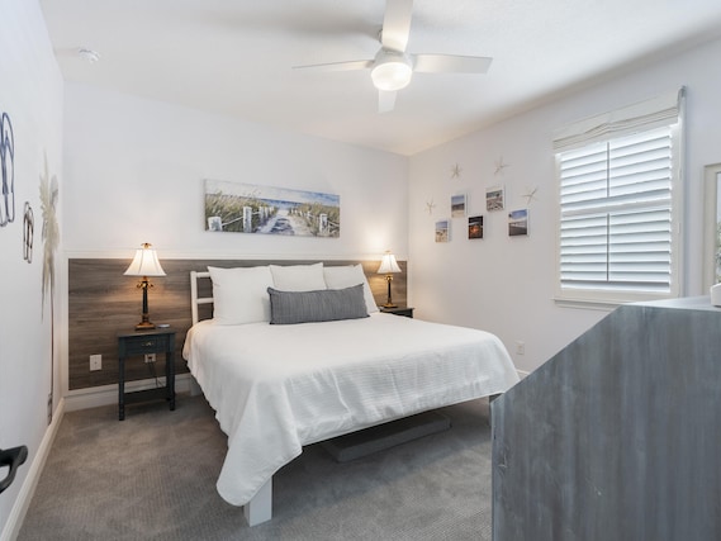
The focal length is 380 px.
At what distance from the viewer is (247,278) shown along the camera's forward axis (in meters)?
3.26

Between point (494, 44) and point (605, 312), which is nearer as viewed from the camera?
point (494, 44)

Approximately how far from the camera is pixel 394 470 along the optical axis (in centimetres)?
209

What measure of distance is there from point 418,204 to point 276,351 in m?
3.08

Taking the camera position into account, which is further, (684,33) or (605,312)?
(605,312)

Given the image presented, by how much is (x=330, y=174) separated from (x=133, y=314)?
2.35 meters

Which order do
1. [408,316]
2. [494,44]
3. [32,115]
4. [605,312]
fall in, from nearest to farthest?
[32,115]
[494,44]
[605,312]
[408,316]

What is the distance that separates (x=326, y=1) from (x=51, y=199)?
2115 millimetres

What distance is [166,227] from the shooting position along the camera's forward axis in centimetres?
334

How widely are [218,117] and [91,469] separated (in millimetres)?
2919

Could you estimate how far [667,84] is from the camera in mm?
2556

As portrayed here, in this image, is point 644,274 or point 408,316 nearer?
point 644,274

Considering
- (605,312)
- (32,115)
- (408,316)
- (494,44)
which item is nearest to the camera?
(32,115)

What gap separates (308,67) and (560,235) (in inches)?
92.8

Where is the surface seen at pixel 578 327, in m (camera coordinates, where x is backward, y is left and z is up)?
(-3.07, -1.76, -0.46)

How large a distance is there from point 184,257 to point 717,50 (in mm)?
4114

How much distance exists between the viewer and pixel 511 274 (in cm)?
357

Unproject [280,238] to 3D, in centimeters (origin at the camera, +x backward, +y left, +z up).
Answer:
(-390, 82, 32)

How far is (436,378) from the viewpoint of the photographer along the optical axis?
222 centimetres

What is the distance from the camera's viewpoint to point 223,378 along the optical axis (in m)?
2.05

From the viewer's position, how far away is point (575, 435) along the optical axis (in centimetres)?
69

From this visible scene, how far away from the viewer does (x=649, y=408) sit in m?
0.58

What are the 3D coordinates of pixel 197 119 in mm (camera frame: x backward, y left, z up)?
(-3451, 1480, 1366)
